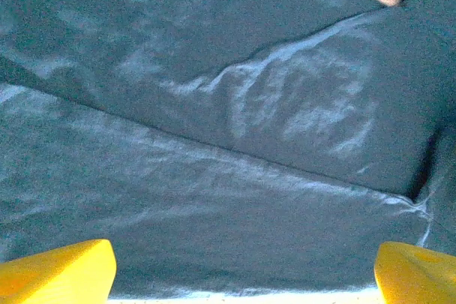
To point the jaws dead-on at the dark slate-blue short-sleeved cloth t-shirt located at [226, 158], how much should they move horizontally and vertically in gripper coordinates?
left 1.6 centimeters / down 5.0 centimeters
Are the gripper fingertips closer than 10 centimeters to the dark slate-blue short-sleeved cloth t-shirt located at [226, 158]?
no
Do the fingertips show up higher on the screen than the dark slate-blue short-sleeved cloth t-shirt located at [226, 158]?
no
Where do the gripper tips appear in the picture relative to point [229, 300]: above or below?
above
